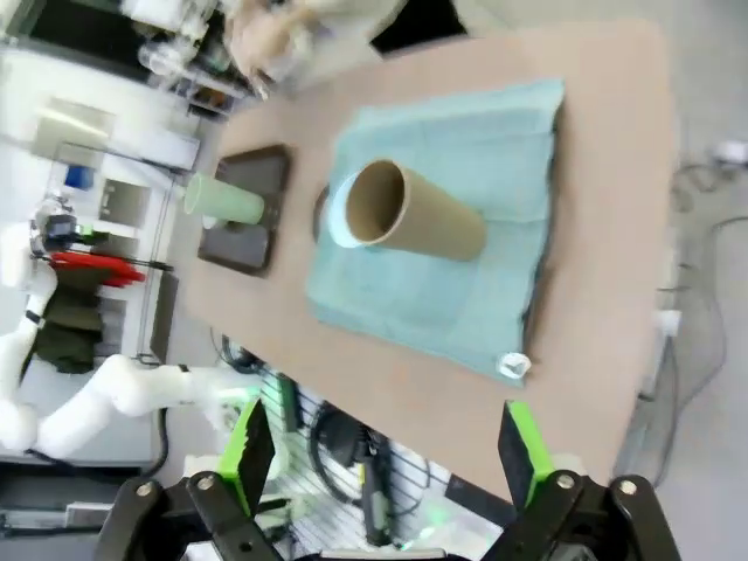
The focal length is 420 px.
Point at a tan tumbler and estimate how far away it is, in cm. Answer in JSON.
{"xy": [421, 215], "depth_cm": 38.8}
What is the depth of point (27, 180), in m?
2.804
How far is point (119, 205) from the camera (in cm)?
348.8
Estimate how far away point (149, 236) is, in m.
3.747
